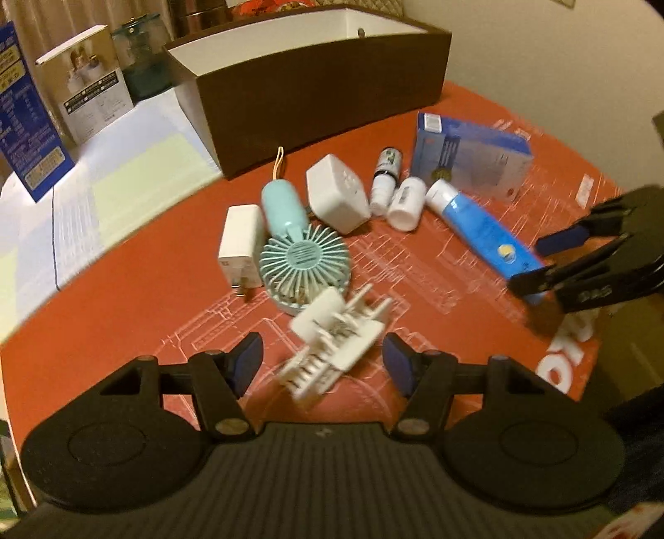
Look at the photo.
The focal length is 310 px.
Of point <389, 109> and the white clip located at <336, 342>, which sits deeper in the scene?
point <389, 109>

Quick one: depth of point <219, 336> in cm?
21.1

What's the distance from my viewpoint to point <466, 207> in cm?
24.6

Measure how much further back point <430, 76> is relative to point <505, 252>. Report lengths in cm.
11.7

Depth of point <519, 398> from the viewer in cm?
6.2

Give me the depth of point <338, 229>. Report lengths in cm.
24.6

